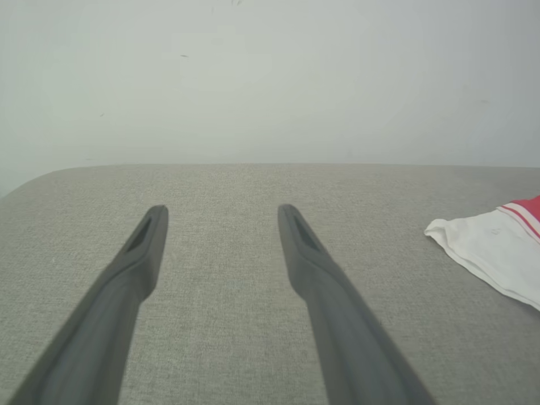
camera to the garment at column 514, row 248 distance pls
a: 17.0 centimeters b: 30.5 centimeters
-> b: 30.5 centimeters
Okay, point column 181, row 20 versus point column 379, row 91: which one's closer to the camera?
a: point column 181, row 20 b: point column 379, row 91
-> a: point column 181, row 20
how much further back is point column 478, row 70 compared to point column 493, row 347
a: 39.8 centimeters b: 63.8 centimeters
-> a: 39.8 centimeters
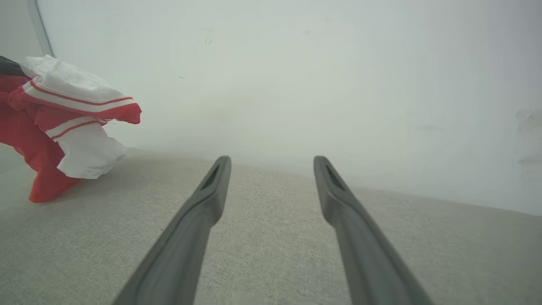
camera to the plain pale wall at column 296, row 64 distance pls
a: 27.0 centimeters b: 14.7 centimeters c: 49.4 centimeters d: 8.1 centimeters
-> c: 49.4 centimeters
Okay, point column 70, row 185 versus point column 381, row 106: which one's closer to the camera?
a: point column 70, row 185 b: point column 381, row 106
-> a: point column 70, row 185
